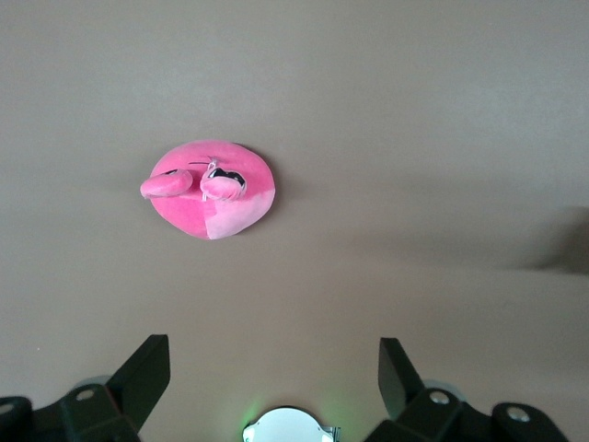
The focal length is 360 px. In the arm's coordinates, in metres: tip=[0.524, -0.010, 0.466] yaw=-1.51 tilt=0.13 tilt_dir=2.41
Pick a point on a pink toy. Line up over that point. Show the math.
Pink toy: at (209, 188)
Spot straight below the gripper: (315, 214)
Gap right in the image: about -0.119 m
Gap up in the image: about 0.060 m
Image right, in the arm's axes = (cos(yaw), sin(yaw)) = (cos(-1.51), sin(-1.51)) = (0.061, -0.998)
Image up, in the arm's axes = (-sin(yaw), cos(yaw)) = (0.998, 0.061)
Move = gap right * image right + gap up * image up = -0.119 * (0.061, -0.998) + 0.060 * (0.998, 0.061) = (0.053, 0.122) m
New position = tip + move = (0.524, -0.010) + (0.053, 0.122) = (0.577, 0.112) m
Length of the move = sqrt(0.053^2 + 0.122^2) = 0.133 m
Lined up before the move (within 0.02 m)? 0.133 >= 0.02, so no
